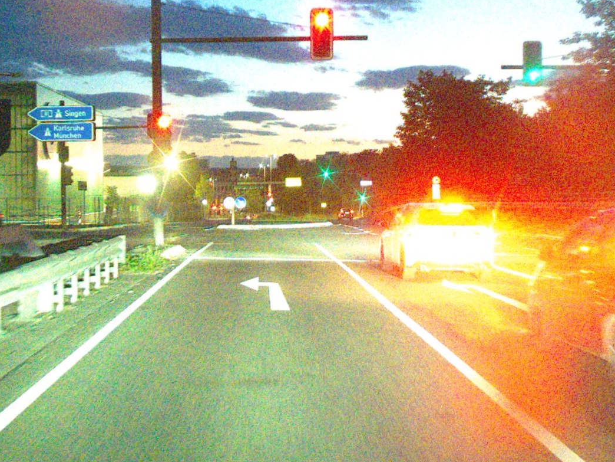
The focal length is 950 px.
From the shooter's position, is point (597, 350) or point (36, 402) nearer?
point (36, 402)

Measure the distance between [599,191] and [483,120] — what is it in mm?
36974

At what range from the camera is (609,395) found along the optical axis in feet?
25.5

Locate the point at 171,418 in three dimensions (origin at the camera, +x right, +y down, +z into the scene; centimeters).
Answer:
(-97, 127, 681)

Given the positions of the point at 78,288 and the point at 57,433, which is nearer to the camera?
the point at 57,433

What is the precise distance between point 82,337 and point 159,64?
57.4 ft

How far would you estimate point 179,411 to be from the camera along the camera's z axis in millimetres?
6867

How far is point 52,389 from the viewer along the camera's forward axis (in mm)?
7598

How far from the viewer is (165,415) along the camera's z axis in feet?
22.4

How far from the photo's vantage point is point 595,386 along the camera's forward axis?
820cm

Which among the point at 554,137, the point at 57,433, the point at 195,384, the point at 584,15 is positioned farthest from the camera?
the point at 554,137

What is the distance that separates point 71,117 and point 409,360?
4717cm

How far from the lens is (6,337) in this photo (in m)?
10.1

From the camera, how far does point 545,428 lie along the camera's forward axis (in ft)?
21.3

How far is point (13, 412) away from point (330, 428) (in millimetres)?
2218

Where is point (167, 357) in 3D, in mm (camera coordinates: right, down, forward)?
(-1346, 1157, 9131)

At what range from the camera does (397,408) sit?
7076 millimetres

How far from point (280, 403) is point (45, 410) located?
5.58 ft

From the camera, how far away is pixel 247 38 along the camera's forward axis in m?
26.9

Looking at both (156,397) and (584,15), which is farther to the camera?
(584,15)

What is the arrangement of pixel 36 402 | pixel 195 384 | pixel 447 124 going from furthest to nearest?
pixel 447 124 > pixel 195 384 > pixel 36 402

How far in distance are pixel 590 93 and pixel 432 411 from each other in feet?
149

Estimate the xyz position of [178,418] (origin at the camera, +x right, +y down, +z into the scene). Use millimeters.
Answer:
(-918, 1267, 6773)
